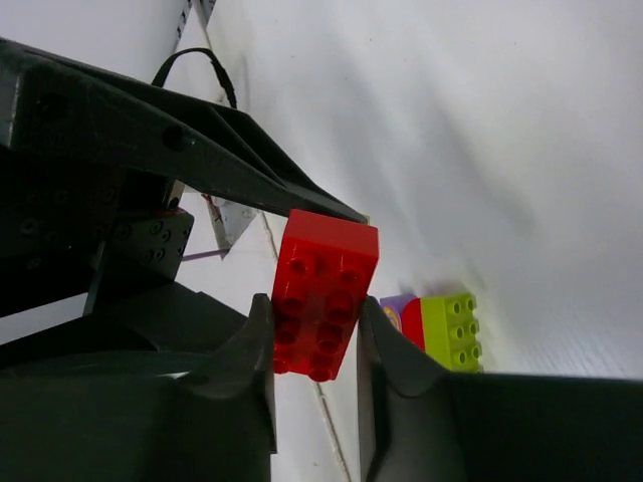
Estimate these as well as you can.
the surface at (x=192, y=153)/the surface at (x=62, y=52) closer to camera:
The surface at (x=192, y=153).
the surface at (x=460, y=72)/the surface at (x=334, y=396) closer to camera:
The surface at (x=460, y=72).
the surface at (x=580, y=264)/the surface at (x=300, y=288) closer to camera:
The surface at (x=300, y=288).
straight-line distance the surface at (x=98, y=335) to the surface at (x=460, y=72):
26.5 centimetres.
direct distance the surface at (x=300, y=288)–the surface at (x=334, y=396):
28.9 centimetres.
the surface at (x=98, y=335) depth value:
14.6 centimetres.
